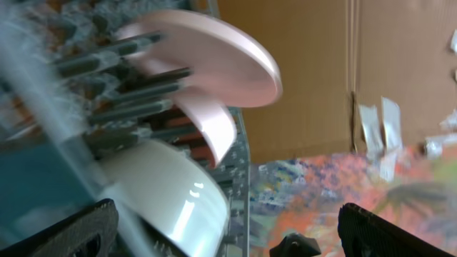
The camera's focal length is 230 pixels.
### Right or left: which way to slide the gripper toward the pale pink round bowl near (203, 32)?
I'm going with left.

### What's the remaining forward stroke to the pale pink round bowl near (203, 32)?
0.132 meters forward.

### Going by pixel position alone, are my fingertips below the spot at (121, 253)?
No.

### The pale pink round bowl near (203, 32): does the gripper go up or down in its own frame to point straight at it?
Move up.

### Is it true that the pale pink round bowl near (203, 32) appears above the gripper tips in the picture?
Yes.

